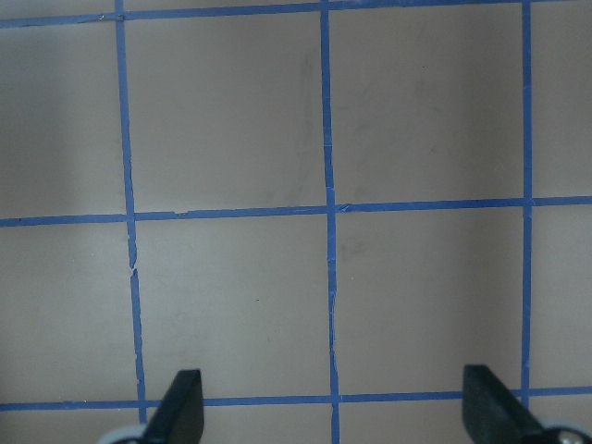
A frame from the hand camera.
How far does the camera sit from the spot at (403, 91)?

approximately 509 millimeters

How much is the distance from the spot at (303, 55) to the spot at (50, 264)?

approximately 401 millimeters

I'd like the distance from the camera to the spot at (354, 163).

approximately 517 millimeters

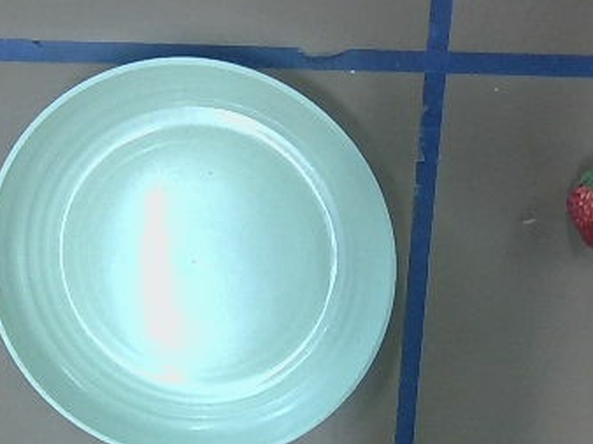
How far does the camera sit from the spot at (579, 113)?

approximately 393 millimeters

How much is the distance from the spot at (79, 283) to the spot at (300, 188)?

approximately 121 millimeters

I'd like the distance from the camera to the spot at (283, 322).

approximately 410 millimeters

